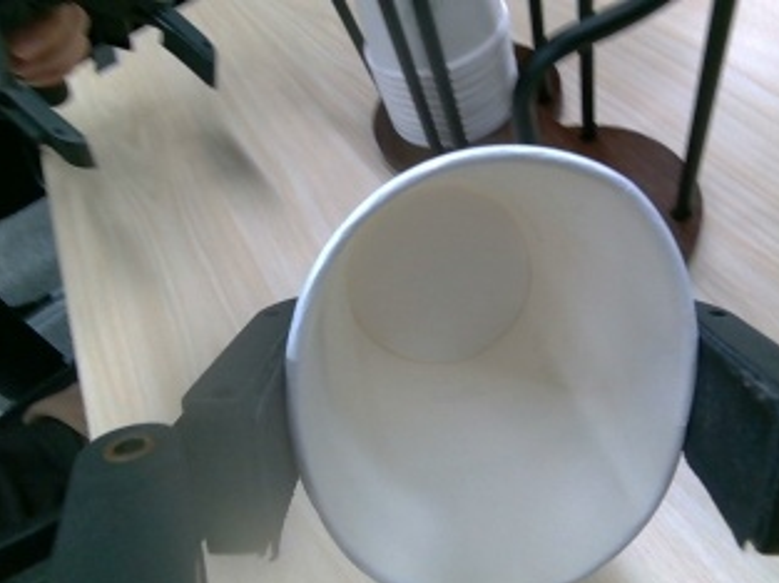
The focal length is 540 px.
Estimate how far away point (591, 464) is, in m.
0.099
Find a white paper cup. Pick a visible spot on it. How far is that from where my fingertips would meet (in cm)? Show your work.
Where the fingertips would meet: at (484, 329), depth ≈ 11.2 cm
White paper cup: at (491, 355), depth ≈ 15.7 cm
Ahead = object depth − fingertip depth = 15.7 − 11.2 = 4.5 cm
Right of the fingertips ≈ 0.6 cm
Down from the fingertips ≈ 1.0 cm
Distance = √(ahead² + right² + down²) = √(4.5² + 0.6² + 1.0²) = 4.6 cm
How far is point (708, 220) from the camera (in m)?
0.234
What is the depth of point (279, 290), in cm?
27.6
